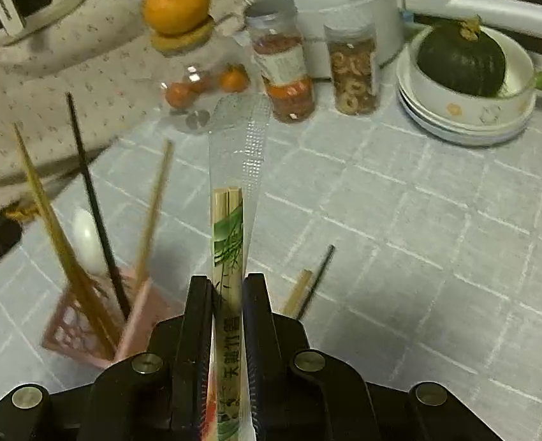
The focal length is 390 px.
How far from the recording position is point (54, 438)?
62mm

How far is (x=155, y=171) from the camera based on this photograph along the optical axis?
1.561 ft

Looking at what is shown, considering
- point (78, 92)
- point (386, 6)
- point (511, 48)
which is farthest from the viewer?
point (78, 92)

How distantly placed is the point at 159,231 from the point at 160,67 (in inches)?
8.32

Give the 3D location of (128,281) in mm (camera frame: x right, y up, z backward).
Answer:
(-106, -48, -280)

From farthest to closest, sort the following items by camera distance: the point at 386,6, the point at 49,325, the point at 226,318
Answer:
the point at 386,6
the point at 49,325
the point at 226,318

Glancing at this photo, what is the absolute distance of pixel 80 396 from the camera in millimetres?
71

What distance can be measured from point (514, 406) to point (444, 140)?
0.289m

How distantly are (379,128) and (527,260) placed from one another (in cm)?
22.6

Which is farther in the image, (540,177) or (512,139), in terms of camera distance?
(512,139)

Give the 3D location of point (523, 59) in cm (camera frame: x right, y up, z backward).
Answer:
(29.1, 17.0, -35.0)

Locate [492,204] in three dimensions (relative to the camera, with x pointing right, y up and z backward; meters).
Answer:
(0.223, 0.011, -0.350)

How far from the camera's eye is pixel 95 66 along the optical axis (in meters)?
0.629

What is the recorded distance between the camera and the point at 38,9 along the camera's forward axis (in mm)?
513

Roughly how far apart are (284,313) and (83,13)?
1.936ft

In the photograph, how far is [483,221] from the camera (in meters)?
0.344

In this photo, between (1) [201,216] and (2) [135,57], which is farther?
(2) [135,57]

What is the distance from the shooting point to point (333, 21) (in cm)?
39.3

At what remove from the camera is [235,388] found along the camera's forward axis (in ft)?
0.402

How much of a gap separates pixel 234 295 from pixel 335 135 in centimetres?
36.2

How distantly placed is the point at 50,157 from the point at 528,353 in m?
0.793

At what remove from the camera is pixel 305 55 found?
447 mm

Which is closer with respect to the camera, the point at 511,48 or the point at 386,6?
the point at 511,48
